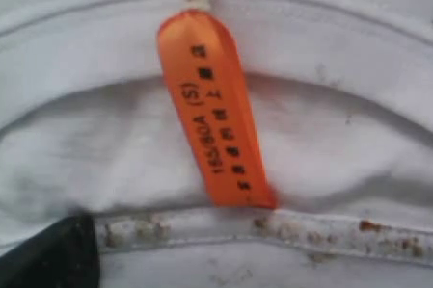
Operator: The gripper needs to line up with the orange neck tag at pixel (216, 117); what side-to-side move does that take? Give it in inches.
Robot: Left by 0.6 in.
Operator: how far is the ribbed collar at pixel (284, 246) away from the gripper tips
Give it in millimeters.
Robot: 5 mm.
